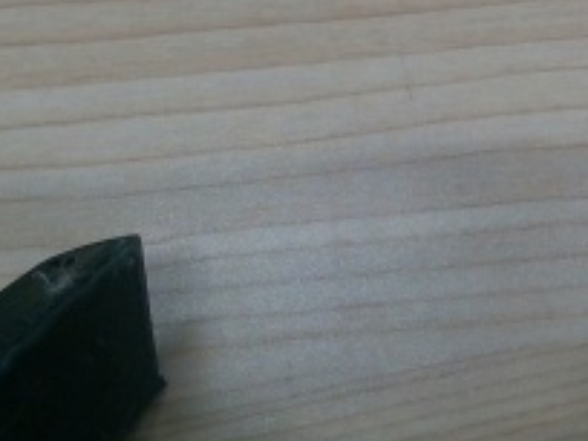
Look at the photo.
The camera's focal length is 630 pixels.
Prompt: Check which of the spot at (381, 12) and the spot at (214, 312) is farther from the camera. Tell me briefly.
Response: The farther one is the spot at (381, 12).

Prompt: How far is it from the spot at (56, 416) over to the spot at (557, 18)? Roughly is fine. Tell me briefly.
Response: approx 11 cm

Prompt: I need to know: is the spot at (557, 18) nearer the camera than the spot at (56, 416) is?
Response: no

Prompt: Depth of the spot at (537, 208) from the viewer? Roughly is fine. Tell me briefly.
Response: Looks like 10 cm.

Prompt: What is the Euclidean distance between the spot at (159, 131) and the spot at (462, 384)? Roughly is fine. Tell me briefly.
Response: About 7 cm.

